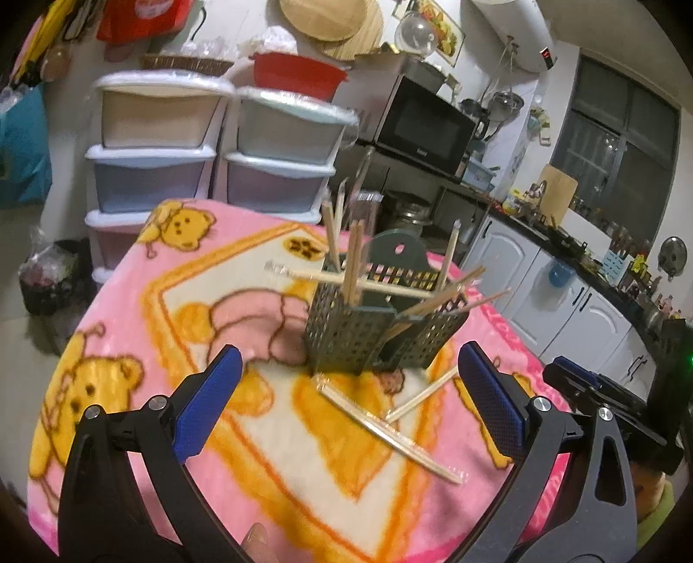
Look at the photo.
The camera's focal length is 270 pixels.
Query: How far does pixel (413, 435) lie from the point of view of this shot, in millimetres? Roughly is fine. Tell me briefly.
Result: Maybe 253 millimetres.
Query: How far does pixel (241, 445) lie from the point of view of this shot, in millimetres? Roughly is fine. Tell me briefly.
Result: Maybe 189 millimetres.
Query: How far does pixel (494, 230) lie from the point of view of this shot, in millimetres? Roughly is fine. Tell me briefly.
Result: Maybe 1522 millimetres.
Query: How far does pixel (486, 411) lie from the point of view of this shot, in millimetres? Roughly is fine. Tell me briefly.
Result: Maybe 79 millimetres.
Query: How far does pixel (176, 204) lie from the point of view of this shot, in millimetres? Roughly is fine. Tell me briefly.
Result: Maybe 481 millimetres.
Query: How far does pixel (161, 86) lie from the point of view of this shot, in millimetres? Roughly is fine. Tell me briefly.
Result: Maybe 342 millimetres.
